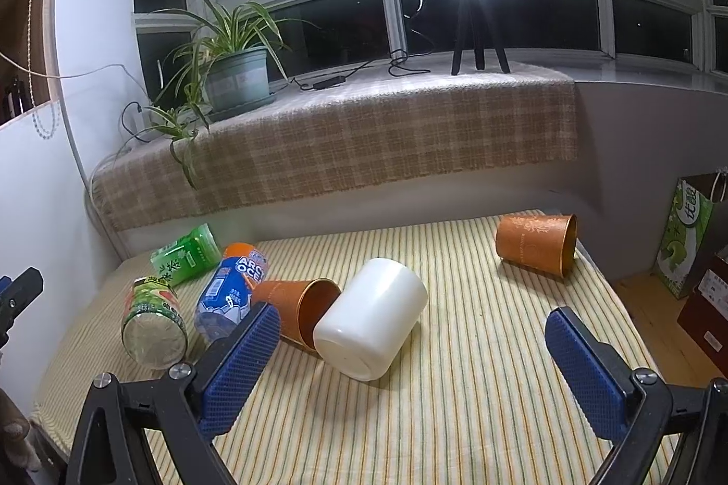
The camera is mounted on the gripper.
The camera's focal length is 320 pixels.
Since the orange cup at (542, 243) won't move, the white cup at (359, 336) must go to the right in the image to meet it.
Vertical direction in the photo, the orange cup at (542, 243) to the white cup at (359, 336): down.
